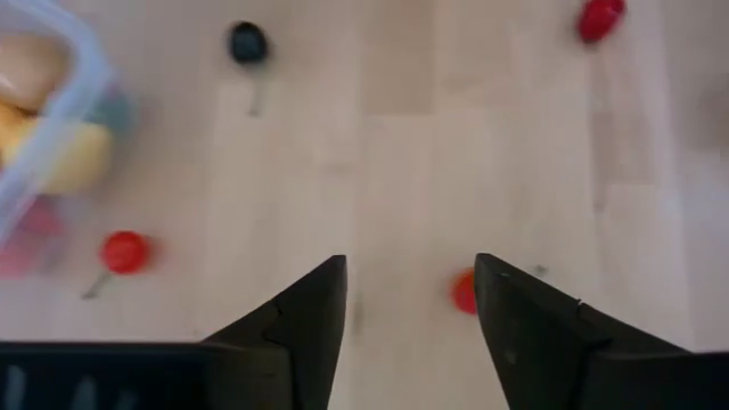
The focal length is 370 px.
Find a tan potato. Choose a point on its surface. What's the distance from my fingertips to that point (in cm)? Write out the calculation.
Where the fingertips would meet: at (402, 273), depth ≈ 11.0 cm
Tan potato: at (34, 55), depth ≈ 21.0 cm
Forward = object depth - fingertip depth = 21.0 - 11.0 = 10.0 cm
Right of the fingertips ≈ -20.1 cm
Down from the fingertips ≈ -10.7 cm
Distance = √(forward² + right² + down²) = √(10.0² + (-20.1)² + (-10.7)²) = 24.9 cm
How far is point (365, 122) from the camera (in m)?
0.231
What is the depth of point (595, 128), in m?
0.224
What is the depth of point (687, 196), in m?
0.216
